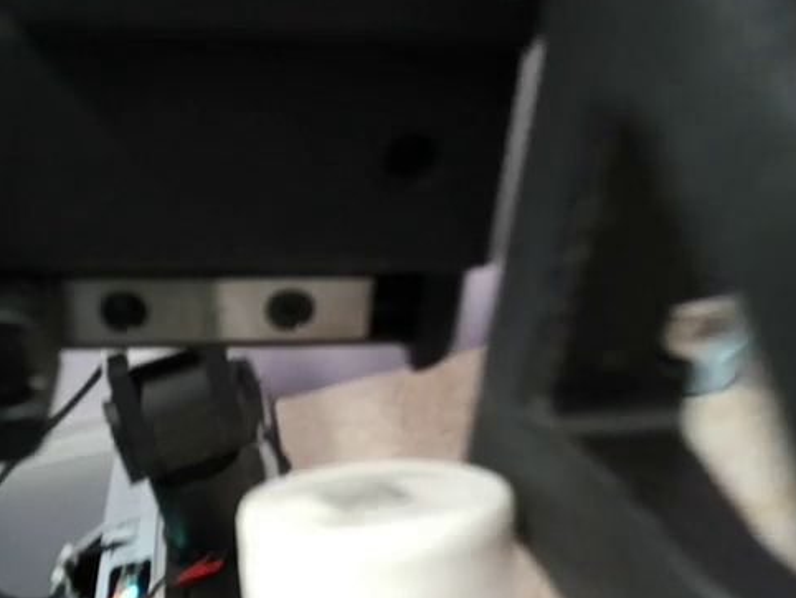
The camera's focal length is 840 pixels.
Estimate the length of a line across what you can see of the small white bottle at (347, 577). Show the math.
Actual span ≈ 2.4 cm
Endpoints: (241, 577), (512, 577)
Apparent span = 512 - 241 = 271 px
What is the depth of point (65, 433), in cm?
70.6
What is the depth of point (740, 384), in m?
0.590
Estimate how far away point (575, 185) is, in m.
0.065
